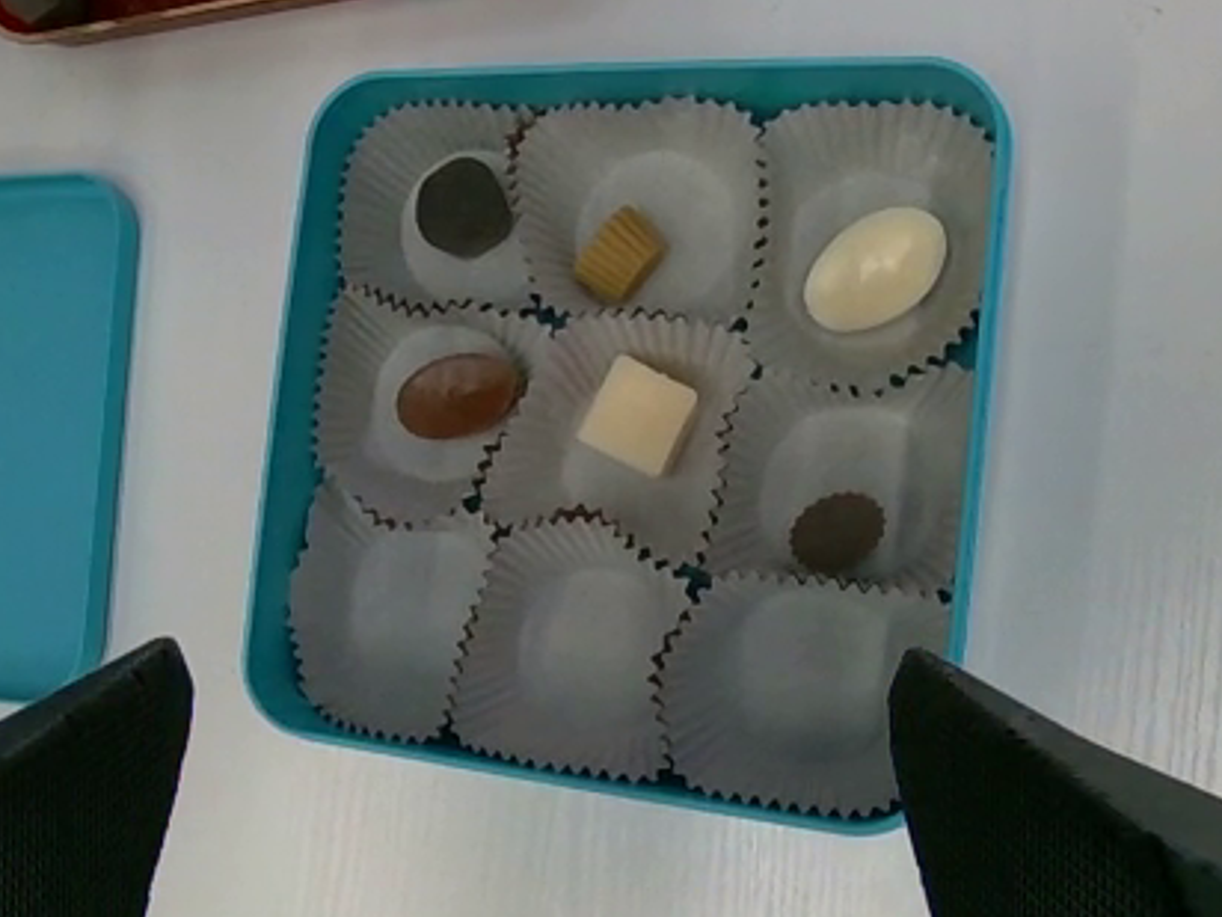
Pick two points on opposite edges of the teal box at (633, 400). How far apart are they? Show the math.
Physical span ≈ 19.2 cm
Edge pixels: (587, 786), (674, 64)
Apparent span = sqrt((674 - 587)^2 + (786 - 64)^2) = 727 px
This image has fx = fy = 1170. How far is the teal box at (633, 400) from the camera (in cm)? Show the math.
Depth = focal length * physical span / apparent span = 1170 * 19.2 / 727 = 30.9 cm
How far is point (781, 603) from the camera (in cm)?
31.2
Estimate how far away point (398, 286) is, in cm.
35.3
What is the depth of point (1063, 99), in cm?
31.4
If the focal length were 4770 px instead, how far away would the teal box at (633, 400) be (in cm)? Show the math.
Depth = focal length * physical span / apparent span = 4770 * 19.2 / 727 = 126.0 cm
